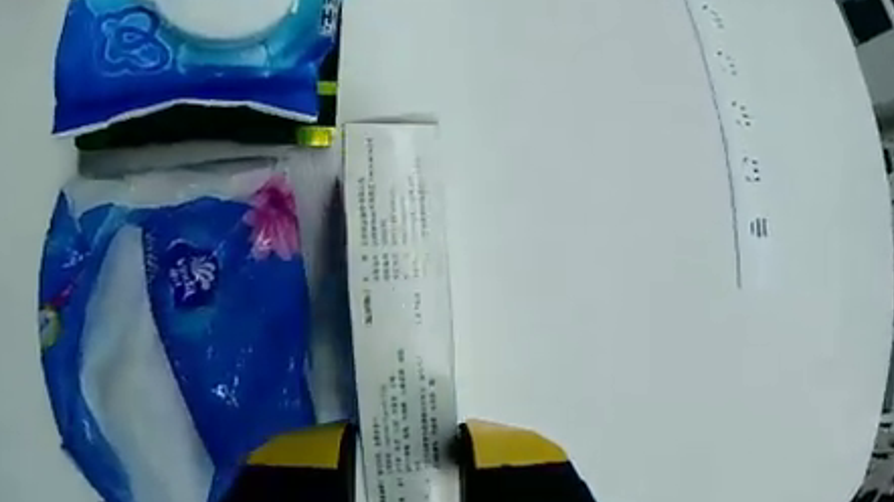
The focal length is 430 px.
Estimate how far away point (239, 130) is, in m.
0.155
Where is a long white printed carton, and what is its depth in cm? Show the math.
Pixel: (401, 306)
Edges: (353, 326), (451, 319)
Size in the image = sqrt((451 - 353)^2 + (326 - 319)^2) = 98 px
Actual size: about 2.6 cm
Depth = focal length * actual size / size in the image = 430 * 2.6 / 98 = 11.4 cm
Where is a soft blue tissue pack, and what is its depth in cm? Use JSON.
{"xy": [172, 347], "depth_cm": 9.8}
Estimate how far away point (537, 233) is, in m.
0.187
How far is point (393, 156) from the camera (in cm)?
11.4
